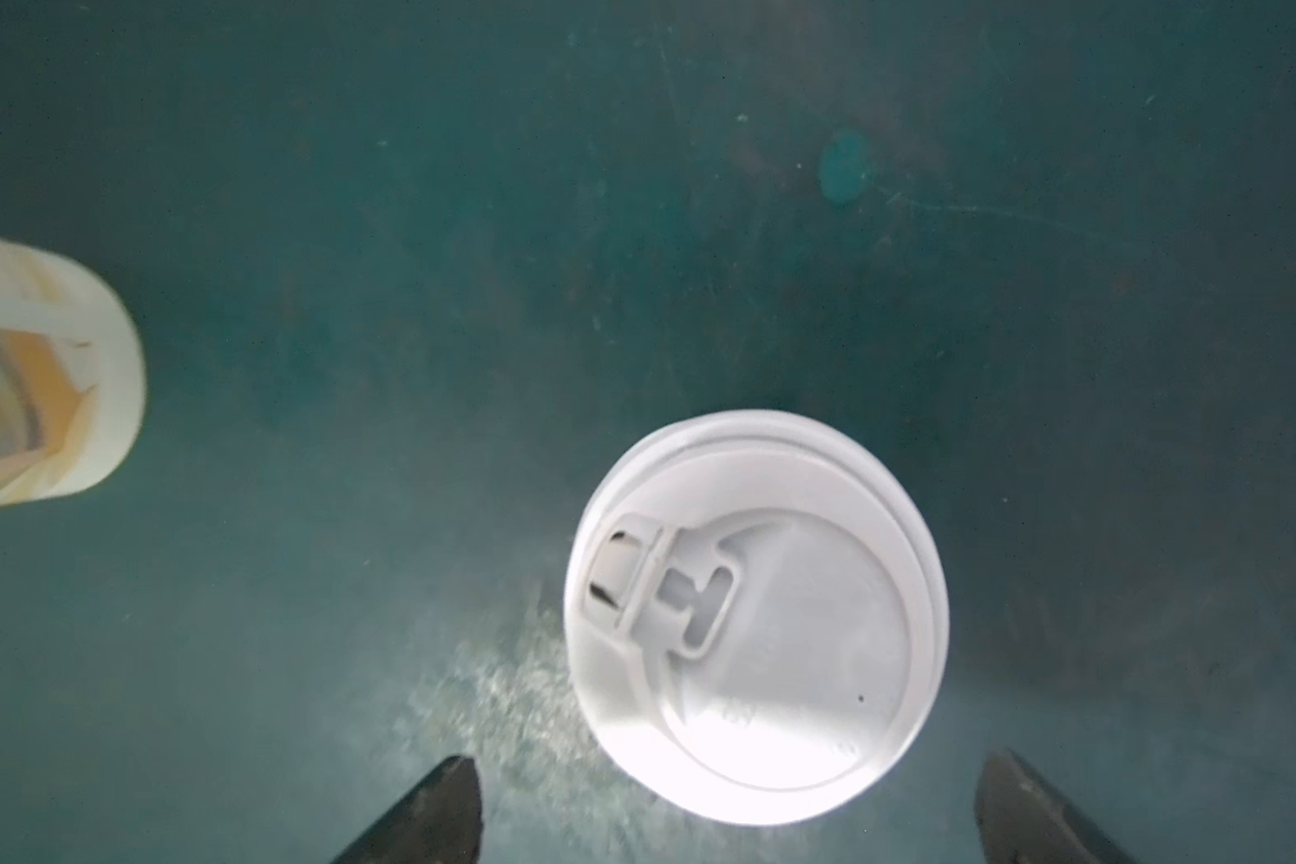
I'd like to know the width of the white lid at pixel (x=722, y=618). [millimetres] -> 81 mm
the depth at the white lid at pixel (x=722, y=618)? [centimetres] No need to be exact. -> 12 cm
